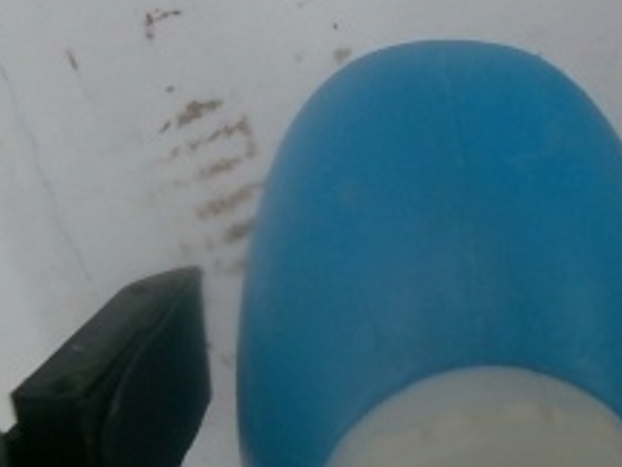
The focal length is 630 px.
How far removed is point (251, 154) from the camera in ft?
0.755

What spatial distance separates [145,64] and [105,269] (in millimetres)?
76

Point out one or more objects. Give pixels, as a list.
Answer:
- blue shoulder [462, 246]

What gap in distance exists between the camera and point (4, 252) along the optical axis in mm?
245

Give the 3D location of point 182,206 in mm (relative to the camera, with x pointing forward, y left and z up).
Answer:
(235, 46, 10)

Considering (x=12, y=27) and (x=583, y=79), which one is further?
(x=12, y=27)

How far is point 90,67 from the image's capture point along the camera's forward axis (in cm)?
23.3

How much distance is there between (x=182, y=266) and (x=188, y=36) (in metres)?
0.082

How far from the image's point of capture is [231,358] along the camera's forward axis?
9.41 inches

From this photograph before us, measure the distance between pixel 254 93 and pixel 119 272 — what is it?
8.4cm

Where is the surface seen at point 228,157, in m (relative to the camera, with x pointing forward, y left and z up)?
(0.231, 0.029, 0.027)

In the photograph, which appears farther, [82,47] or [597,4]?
[82,47]

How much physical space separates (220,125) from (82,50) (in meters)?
0.055

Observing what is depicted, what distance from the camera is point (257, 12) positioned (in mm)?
224

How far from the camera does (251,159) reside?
0.755 feet

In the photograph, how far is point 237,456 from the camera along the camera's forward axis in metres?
0.243

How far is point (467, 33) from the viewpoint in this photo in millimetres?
217
